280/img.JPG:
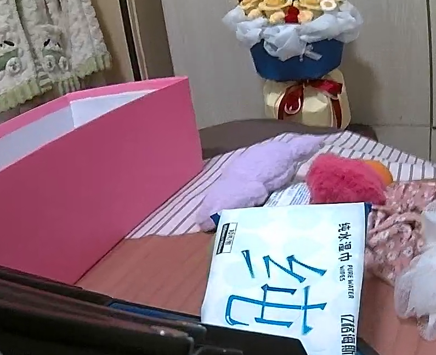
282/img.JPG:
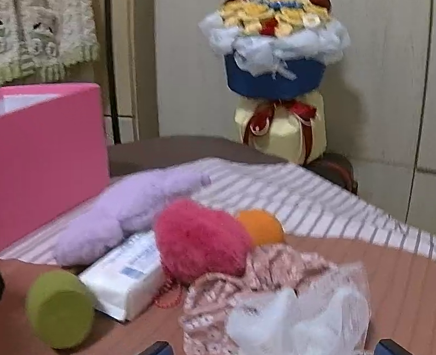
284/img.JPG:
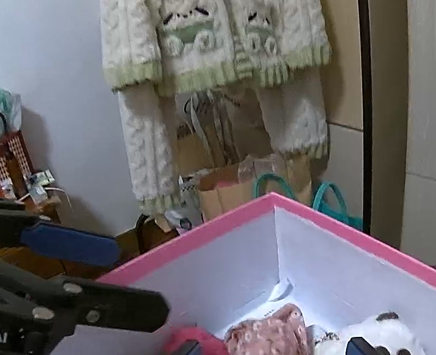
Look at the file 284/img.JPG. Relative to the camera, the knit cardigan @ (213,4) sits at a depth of 33.5 inches.
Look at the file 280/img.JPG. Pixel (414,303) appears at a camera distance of 7.1 inches.
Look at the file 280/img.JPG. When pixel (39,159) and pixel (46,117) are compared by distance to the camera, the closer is pixel (39,159).
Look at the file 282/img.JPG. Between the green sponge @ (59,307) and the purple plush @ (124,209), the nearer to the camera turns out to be the green sponge.
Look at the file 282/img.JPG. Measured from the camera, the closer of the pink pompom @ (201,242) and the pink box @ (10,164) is the pink pompom.
